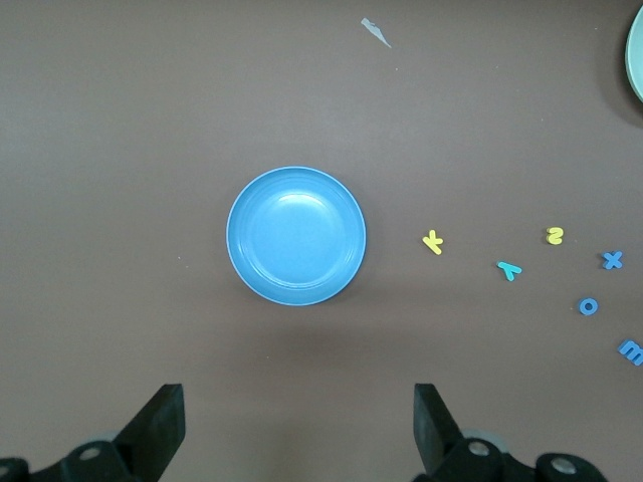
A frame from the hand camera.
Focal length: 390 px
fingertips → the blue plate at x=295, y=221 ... 41.3 cm
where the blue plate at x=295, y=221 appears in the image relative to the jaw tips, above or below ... above
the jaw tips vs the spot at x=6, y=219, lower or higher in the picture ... lower
